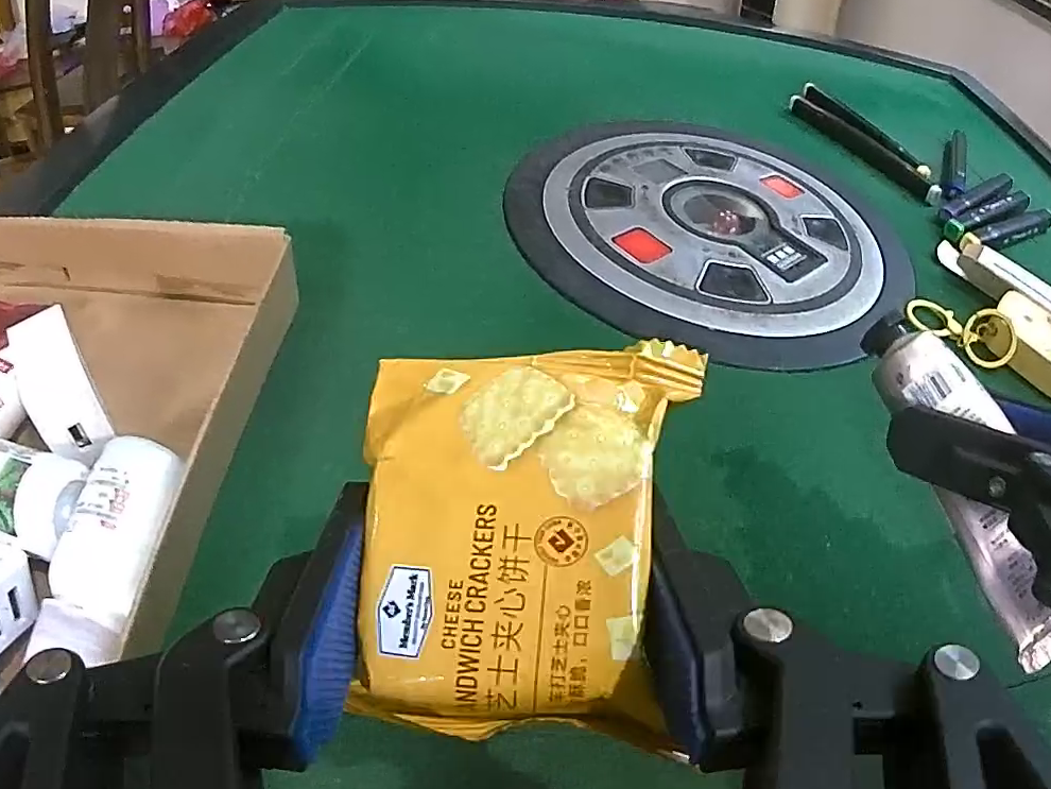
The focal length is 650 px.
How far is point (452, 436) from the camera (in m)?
0.111
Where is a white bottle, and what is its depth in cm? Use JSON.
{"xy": [0, 489], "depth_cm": 14.9}
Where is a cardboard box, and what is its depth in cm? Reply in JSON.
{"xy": [176, 311], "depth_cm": 26.4}
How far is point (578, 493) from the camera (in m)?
0.101
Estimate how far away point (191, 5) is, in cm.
187.0
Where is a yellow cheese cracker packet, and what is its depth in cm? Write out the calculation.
Pixel: (506, 536)
Opposite edges: (365, 529), (649, 543)
Size in pixels = sqrt((649 - 365)**2 + (543 - 529)**2) = 284 px
Real size ~ 4.5 cm
Distance = focal length * real size / size in pixels = 650 * 4.5 / 284 = 10.3 cm
